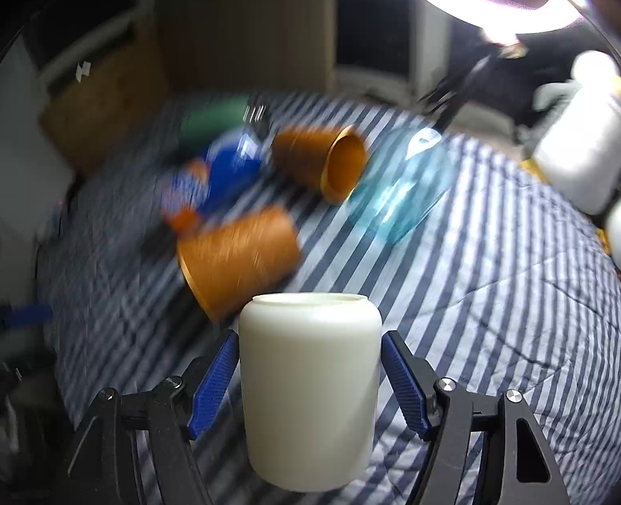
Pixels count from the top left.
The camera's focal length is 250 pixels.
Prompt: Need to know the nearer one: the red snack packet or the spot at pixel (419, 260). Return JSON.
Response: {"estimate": null}

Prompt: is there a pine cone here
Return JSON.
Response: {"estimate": false}

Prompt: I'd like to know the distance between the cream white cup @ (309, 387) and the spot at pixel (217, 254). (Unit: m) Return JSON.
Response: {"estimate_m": 0.118}

